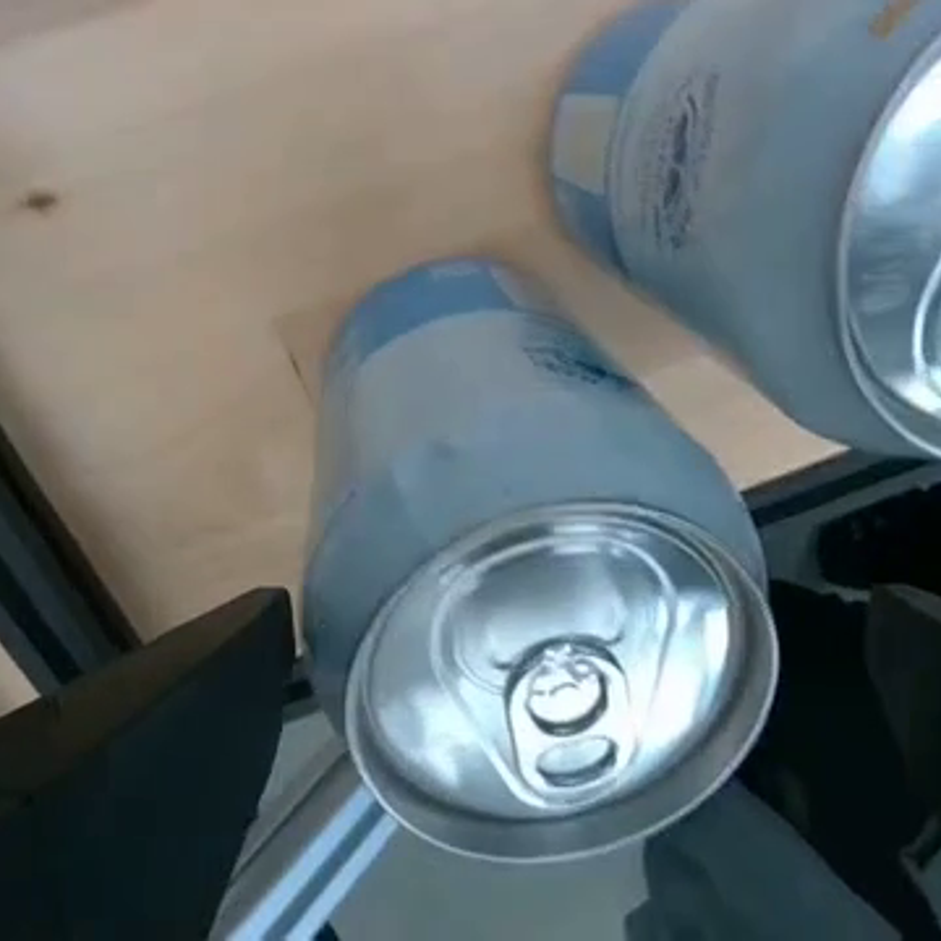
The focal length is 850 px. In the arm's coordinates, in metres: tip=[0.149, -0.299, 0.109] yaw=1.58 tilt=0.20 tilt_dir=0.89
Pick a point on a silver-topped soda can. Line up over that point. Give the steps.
Silver-topped soda can: at (539, 636)
Going straight down, the gripper lands at: (576, 627)
Offset right in the picture ≈ -0.005 m
Offset up in the picture ≈ 0.001 m
Picture right, in the arm's axes = (cos(yaw), sin(yaw)) = (cos(1.58), sin(1.58)) = (-0.009, 1.000)
Picture up, in the arm's axes = (-sin(yaw), cos(yaw)) = (-1.000, -0.009)
Move = offset right × picture right + offset up × picture up = -0.005 × (-0.009, 1.000) + 0.001 × (-1.000, -0.009) = (-0.001, -0.005) m
Goal = tip + move = (0.149, -0.299) + (-0.001, -0.005) = (0.148, -0.304) m
Distance to move = √((-0.001)² + (-0.005)²) = 0.005 m
Lined up already (within 0.02 m)? 0.005 < 0.02, so yes
